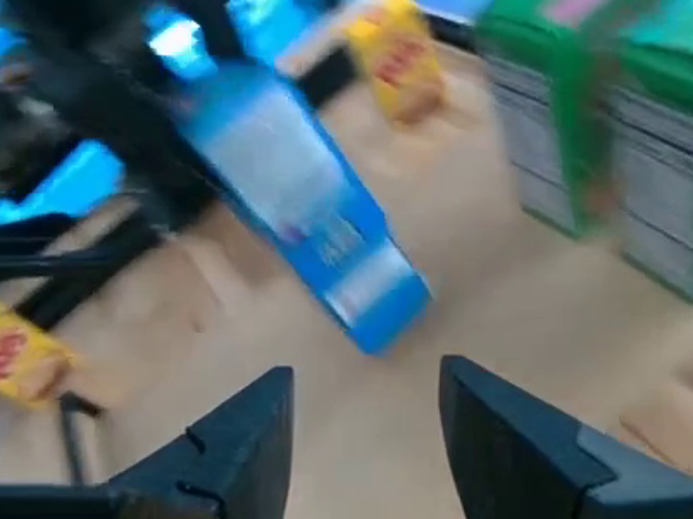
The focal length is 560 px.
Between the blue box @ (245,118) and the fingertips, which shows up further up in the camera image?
the blue box @ (245,118)

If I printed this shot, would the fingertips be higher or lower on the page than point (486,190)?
lower

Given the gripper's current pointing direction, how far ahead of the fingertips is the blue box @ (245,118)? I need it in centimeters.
11.2 centimeters

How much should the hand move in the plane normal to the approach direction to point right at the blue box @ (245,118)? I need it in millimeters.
34 millimeters to the left; 41 millimeters up

